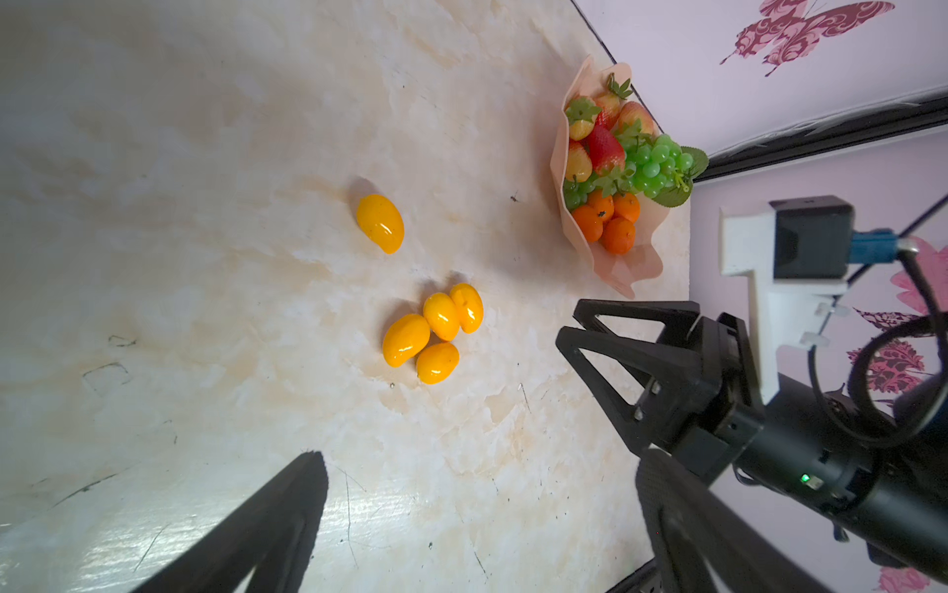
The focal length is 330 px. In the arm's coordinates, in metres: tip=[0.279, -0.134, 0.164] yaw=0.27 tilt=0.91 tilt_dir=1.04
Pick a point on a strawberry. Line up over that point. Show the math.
Strawberry: at (610, 97)
Going straight down, the gripper lands at: (313, 393)
Offset right in the picture ~ 0.282 m
Offset up in the picture ~ 0.276 m
Picture right, in the arm's axes = (cos(yaw), sin(yaw)) = (cos(0.27), sin(0.27)) = (0.964, 0.267)
Picture up, in the arm's axes = (-sin(yaw), cos(yaw)) = (-0.267, 0.964)
Move = offset right * picture right + offset up * picture up = 0.282 * (0.964, 0.267) + 0.276 * (-0.267, 0.964) = (0.198, 0.341) m
Goal = tip + move = (0.279, -0.134) + (0.198, 0.341) = (0.477, 0.207) m
Length of the move = sqrt(0.198**2 + 0.341**2) = 0.394 m
Lined up to begin with (within 0.02 m)? 0.394 >= 0.02, so no
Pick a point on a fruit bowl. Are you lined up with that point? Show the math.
Fruit bowl: at (620, 270)
Going straight down, the gripper lands at: (313, 393)
Offset right in the picture ~ 0.339 m
Offset up in the picture ~ 0.099 m
Picture right, in the arm's axes = (cos(yaw), sin(yaw)) = (cos(0.27), sin(0.27)) = (0.964, 0.267)
Picture up, in the arm's axes = (-sin(yaw), cos(yaw)) = (-0.267, 0.964)
Move = offset right * picture right + offset up * picture up = 0.339 * (0.964, 0.267) + 0.099 * (-0.267, 0.964) = (0.300, 0.186) m
Goal = tip + move = (0.279, -0.134) + (0.300, 0.186) = (0.579, 0.052) m
Length of the move = sqrt(0.300**2 + 0.186**2) = 0.353 m
Lined up (within 0.02 m)? 0.353 >= 0.02, so no
